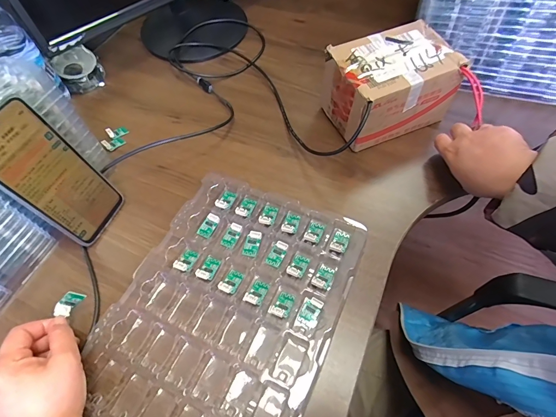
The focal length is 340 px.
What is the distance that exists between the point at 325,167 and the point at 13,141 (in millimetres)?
337

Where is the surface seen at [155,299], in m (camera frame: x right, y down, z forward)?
(-0.131, 0.098, 0.360)

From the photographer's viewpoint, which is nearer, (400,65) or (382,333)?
(400,65)

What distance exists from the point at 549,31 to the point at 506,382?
42.5 cm

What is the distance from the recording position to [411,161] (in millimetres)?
456

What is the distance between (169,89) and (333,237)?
0.366 meters

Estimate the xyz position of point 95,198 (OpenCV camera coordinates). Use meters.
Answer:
(-0.214, -0.011, 0.394)

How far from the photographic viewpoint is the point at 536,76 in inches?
18.34

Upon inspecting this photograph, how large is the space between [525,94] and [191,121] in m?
0.492

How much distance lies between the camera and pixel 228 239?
15.44 inches

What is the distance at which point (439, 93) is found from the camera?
1.393 ft

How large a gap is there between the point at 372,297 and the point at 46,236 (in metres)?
0.378

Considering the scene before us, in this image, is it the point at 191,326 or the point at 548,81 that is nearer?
the point at 191,326

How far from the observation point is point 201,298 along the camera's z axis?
357 mm

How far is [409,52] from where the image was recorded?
41.3cm

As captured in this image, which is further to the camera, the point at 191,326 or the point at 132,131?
the point at 132,131

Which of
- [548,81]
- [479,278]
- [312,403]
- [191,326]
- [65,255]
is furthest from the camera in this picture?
[479,278]

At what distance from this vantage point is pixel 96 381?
322mm

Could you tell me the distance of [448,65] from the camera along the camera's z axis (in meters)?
0.400

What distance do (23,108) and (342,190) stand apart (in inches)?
13.66

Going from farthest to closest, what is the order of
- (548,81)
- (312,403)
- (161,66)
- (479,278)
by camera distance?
(479,278), (161,66), (548,81), (312,403)

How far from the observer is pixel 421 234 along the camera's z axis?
1.206 meters

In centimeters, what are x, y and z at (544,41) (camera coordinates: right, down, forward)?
(33.9, -21.3, 42.7)
